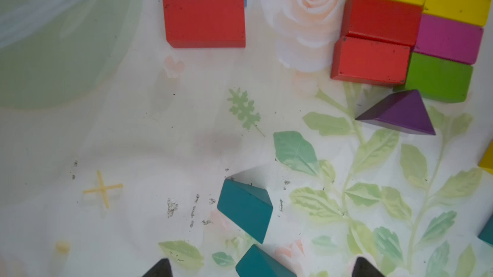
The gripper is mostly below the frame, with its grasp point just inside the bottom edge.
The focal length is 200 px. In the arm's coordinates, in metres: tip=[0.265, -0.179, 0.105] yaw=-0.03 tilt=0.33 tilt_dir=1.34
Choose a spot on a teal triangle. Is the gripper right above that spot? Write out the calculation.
Teal triangle: pixel (245, 209)
Spot straight below the gripper: (259, 215)
Offset right in the image ≈ -0.011 m
Offset up in the image ≈ 0.000 m
Image right, in the arm's axes = (cos(yaw), sin(yaw)) = (cos(-0.03), sin(-0.03)) = (1.000, -0.030)
Image up, in the arm's axes = (-sin(yaw), cos(yaw)) = (0.030, 1.000)
Move = offset right × image right + offset up × image up = -0.011 × (1.000, -0.030) + 0.000 × (0.030, 1.000) = (-0.011, 0.000) m
Target = tip + move = (0.265, -0.179) + (-0.011, 0.000) = (0.254, -0.179) m
Length of the move = √((-0.011)² + 0.000²) = 0.011 m
Lined up (within 0.02 m)? 0.011 < 0.02, so yes
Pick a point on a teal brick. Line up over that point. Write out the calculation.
Teal brick: pixel (265, 276)
Spot straight below the gripper: (259, 215)
Offset right in the image ≈ 0.006 m
Offset up in the image ≈ -0.063 m
Image right, in the arm's axes = (cos(yaw), sin(yaw)) = (cos(-0.03), sin(-0.03)) = (1.000, -0.030)
Image up, in the arm's axes = (-sin(yaw), cos(yaw)) = (0.030, 1.000)
Move = offset right × image right + offset up × image up = 0.006 × (1.000, -0.030) + (-0.063) × (0.030, 1.000) = (0.004, -0.063) m
Target = tip + move = (0.265, -0.179) + (0.004, -0.063) = (0.269, -0.242) m
Length of the move = √(0.004² + (-0.063)²) = 0.063 m
Lined up already (within 0.02 m)? 0.063 ≥ 0.02, so no
